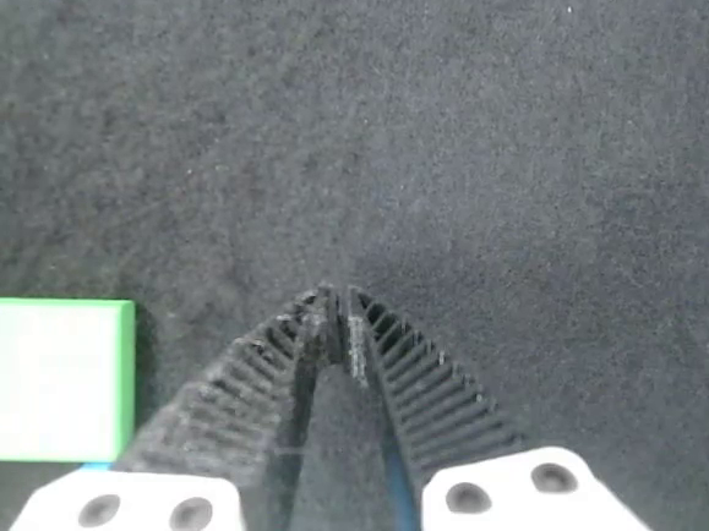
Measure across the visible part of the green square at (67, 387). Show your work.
Actual size ~ 3.5 cm
Endpoints: (67, 300), (67, 460)
Apparent size = 460 - 300 = 160 px
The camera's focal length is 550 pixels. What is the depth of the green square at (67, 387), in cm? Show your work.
Depth = focal length * actual size / apparent size = 550 * 3.5 / 160 = 12.0 cm
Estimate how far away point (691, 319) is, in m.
0.141
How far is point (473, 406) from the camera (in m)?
0.090
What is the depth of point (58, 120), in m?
0.131
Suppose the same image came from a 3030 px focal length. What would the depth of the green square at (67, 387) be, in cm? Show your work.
Depth = focal length * actual size / apparent size = 3030 * 3.5 / 160 = 66.3 cm
